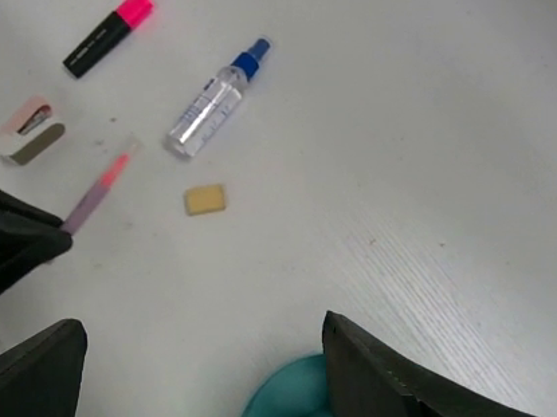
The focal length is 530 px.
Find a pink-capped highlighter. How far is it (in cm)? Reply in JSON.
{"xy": [136, 8], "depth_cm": 51.7}
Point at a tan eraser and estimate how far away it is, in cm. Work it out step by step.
Position in the image: (206, 197)
Opposite edges: (186, 202), (224, 196)
Apparent span = √((224 − 186)² + (202 − 196)²) = 38 px
Real span ≈ 3.5 cm
Depth = focal length × real span / apparent span = 530 × 3.5 / 38 = 48.8 cm
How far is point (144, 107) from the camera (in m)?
0.512
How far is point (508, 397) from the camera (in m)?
0.426
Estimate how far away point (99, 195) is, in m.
0.501
